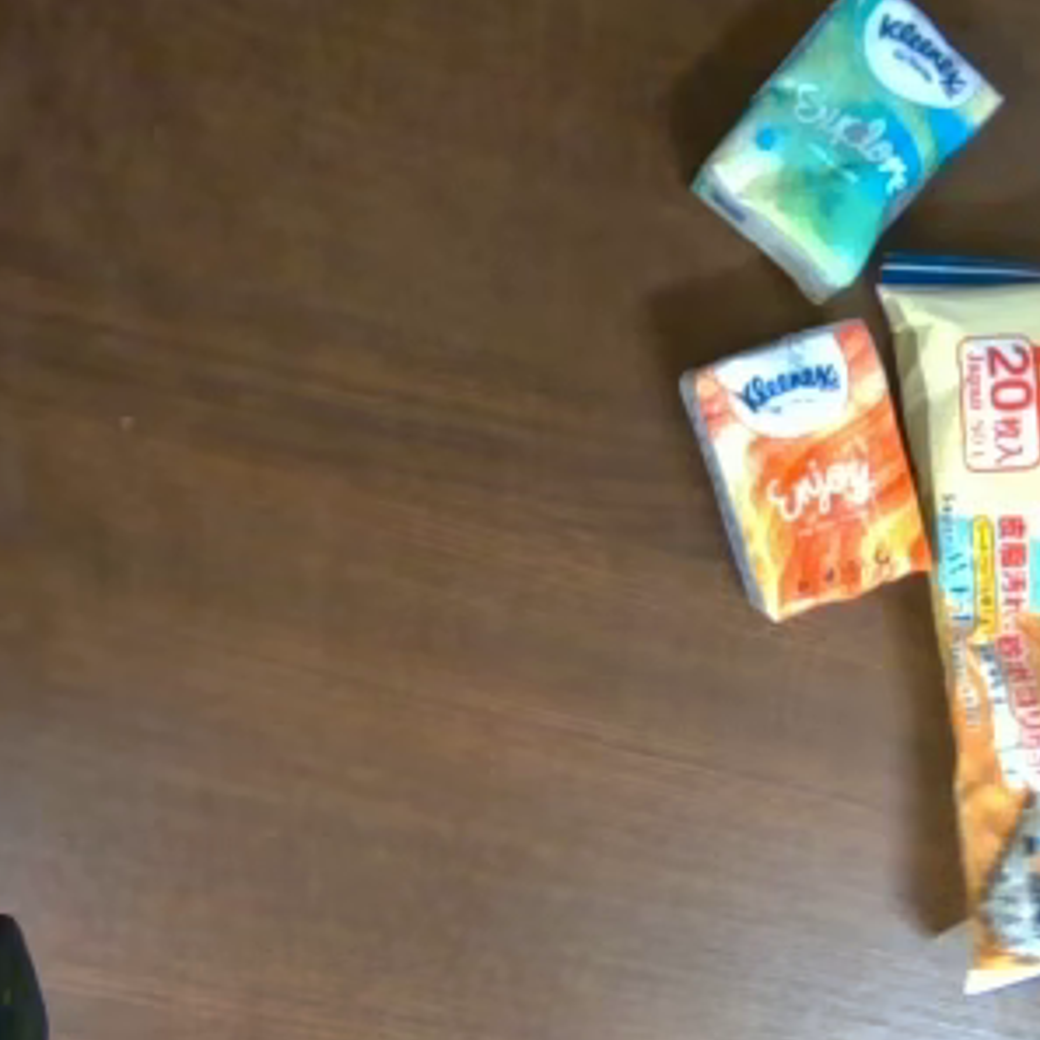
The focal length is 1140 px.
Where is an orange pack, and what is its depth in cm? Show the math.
Position in the image: (793, 414)
Edges: (771, 347), (852, 597)
Apparent span = √((852 - 771)² + (597 - 347)²) = 263 px
True span ≈ 7.4 cm
Distance = focal length × true span / apparent span = 1140 × 7.4 / 263 = 32.1 cm
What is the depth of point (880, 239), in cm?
34.4
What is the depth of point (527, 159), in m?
0.330
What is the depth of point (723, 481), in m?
0.312
